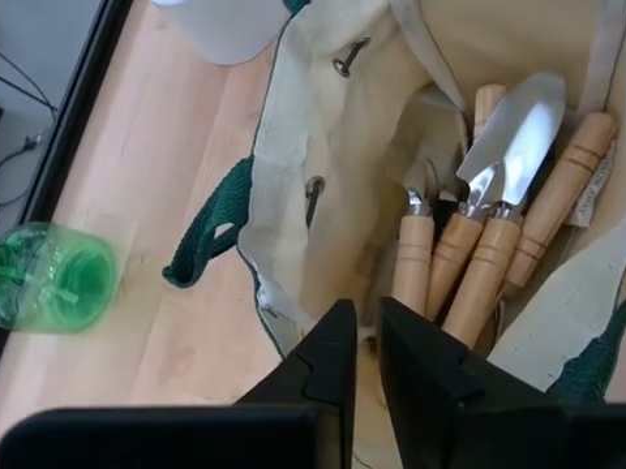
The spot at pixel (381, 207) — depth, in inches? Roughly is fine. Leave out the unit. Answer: 9
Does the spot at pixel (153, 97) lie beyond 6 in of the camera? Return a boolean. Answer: True
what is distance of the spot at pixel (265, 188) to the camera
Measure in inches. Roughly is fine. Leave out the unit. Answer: 6
